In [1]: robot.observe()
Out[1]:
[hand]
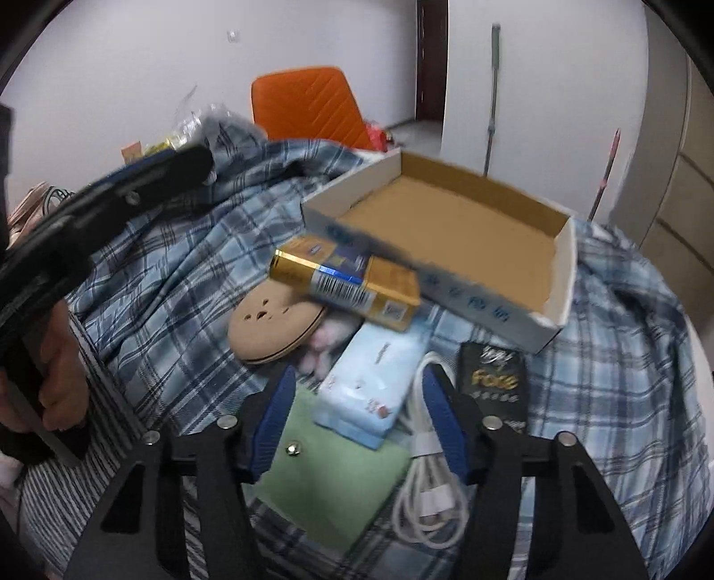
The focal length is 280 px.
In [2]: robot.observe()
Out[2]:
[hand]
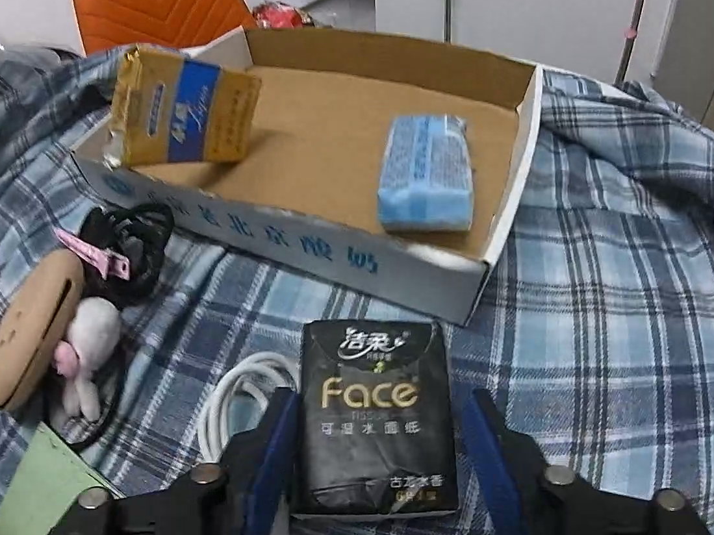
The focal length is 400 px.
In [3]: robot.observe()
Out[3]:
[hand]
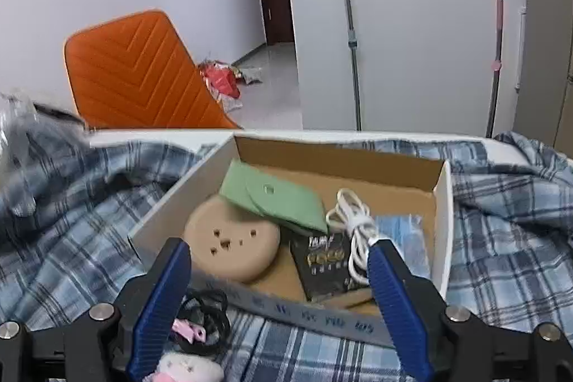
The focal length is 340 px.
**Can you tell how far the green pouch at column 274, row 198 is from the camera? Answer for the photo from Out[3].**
The z-distance from the camera to the green pouch at column 274, row 198 is 29 cm.

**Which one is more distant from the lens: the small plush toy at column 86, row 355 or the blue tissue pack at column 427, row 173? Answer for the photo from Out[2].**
Comparing the blue tissue pack at column 427, row 173 and the small plush toy at column 86, row 355, the more distant object is the blue tissue pack.

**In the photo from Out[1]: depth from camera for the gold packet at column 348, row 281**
The estimated depth of the gold packet at column 348, row 281 from the camera is 15 cm.

